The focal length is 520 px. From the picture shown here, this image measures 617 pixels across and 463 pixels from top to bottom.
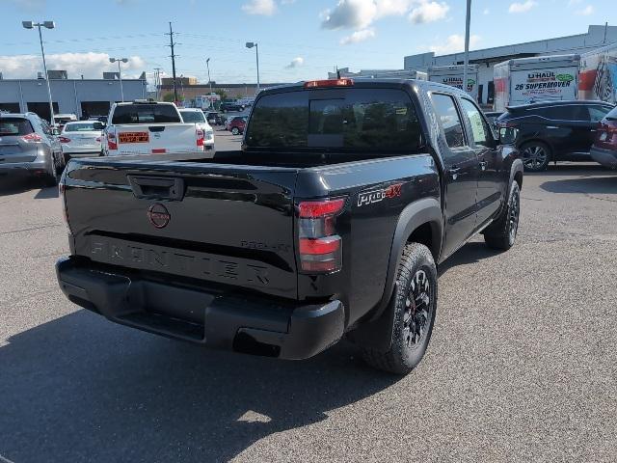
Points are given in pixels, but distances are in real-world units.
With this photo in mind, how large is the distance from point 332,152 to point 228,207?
1763 mm

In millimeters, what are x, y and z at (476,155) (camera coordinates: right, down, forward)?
(1486, -669, 4633)

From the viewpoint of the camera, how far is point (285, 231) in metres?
2.50

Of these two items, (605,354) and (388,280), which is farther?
(605,354)

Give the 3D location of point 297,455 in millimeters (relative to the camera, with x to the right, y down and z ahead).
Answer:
(-56, 1126, 2635)

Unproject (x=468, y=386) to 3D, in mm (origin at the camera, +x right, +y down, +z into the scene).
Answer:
(991, 961, 3256)

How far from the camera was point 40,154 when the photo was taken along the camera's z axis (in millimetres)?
11078

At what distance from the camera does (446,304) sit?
15.2 feet

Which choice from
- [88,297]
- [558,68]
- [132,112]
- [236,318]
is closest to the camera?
[236,318]

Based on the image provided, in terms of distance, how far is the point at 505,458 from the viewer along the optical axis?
2584mm

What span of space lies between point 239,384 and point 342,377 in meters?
0.67

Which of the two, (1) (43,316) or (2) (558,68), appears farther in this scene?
(2) (558,68)

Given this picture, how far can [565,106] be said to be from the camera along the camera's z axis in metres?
13.1

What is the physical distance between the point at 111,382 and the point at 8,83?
223 ft

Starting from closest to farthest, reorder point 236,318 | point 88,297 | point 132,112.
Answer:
point 236,318 < point 88,297 < point 132,112

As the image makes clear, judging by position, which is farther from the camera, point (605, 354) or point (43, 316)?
point (43, 316)

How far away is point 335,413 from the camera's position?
301 centimetres

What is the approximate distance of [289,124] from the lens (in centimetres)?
440

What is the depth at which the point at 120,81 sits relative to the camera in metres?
63.2

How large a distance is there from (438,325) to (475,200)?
1.24 metres

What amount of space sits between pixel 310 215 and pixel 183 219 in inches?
30.1

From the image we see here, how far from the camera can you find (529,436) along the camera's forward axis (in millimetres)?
2748

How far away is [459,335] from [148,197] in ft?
8.22
